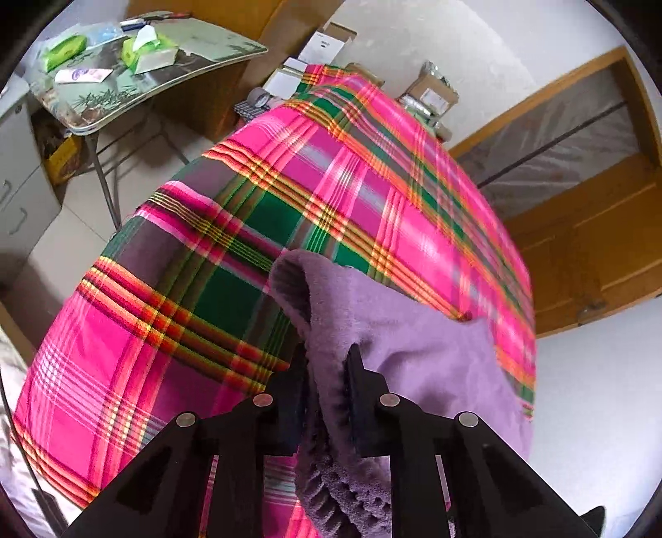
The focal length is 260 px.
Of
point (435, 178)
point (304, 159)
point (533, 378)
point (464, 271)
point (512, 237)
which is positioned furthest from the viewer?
point (512, 237)

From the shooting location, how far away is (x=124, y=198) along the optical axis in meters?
0.682

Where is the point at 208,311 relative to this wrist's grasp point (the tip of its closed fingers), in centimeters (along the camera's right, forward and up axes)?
(-7.7, 1.8, 1.8)

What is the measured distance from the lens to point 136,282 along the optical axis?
0.125 metres

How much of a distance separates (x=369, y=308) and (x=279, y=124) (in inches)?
8.15

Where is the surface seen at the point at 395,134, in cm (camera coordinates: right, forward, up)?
(11.2, 37.2, 25.6)

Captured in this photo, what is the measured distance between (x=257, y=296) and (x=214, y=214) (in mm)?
68

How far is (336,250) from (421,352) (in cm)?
12.3

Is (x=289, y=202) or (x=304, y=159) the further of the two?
(x=304, y=159)

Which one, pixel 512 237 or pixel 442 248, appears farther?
pixel 512 237

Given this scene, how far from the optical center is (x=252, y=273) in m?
0.173

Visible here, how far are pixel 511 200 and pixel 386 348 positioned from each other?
1.953 m

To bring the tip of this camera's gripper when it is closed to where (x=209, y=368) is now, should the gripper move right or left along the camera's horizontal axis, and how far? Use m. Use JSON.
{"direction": "left", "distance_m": 0.074}

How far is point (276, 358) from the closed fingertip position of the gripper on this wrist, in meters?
0.051

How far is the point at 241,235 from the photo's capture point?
176 mm

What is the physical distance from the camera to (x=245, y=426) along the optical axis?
6.5cm

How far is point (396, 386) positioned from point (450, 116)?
1366 mm

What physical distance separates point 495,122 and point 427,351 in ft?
4.454

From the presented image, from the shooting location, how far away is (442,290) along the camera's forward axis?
0.297 m

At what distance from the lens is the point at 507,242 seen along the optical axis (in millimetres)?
578

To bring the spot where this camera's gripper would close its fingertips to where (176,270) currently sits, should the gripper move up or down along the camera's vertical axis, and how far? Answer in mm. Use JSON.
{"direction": "up", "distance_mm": 44}

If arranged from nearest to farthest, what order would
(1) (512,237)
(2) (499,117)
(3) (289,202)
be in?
(3) (289,202)
(2) (499,117)
(1) (512,237)

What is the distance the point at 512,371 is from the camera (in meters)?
0.377

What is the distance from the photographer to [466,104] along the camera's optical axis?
91.0 cm

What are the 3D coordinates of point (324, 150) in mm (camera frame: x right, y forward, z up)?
(-6, 254, 147)

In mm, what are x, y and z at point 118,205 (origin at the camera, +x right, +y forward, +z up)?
(-773, 664, 289)

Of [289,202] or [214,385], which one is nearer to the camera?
[214,385]
